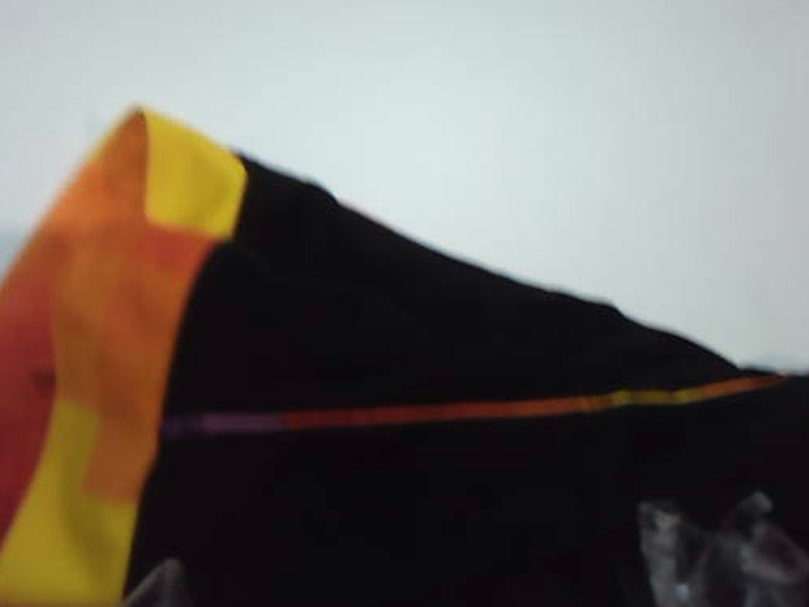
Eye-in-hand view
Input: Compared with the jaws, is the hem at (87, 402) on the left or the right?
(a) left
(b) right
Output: a
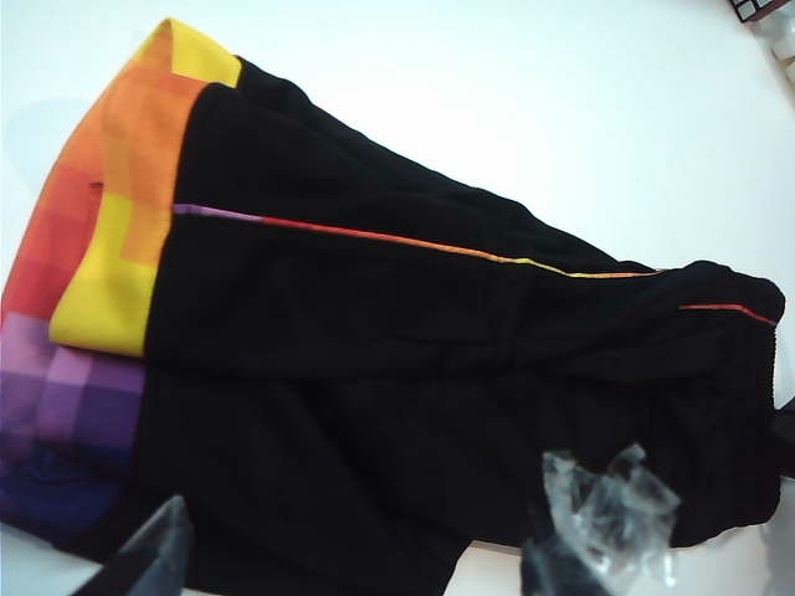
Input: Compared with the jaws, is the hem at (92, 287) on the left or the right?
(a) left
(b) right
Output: a
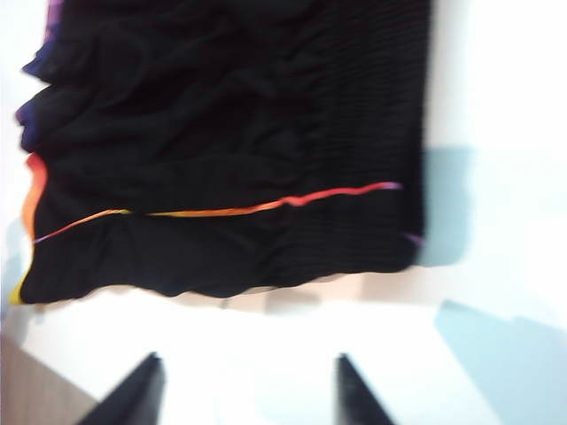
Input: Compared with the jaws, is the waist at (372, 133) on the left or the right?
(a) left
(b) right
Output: b
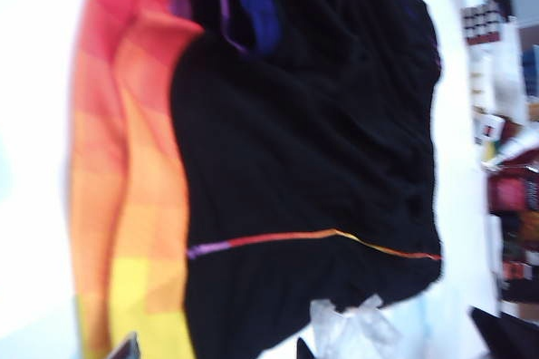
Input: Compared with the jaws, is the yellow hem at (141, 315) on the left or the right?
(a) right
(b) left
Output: b
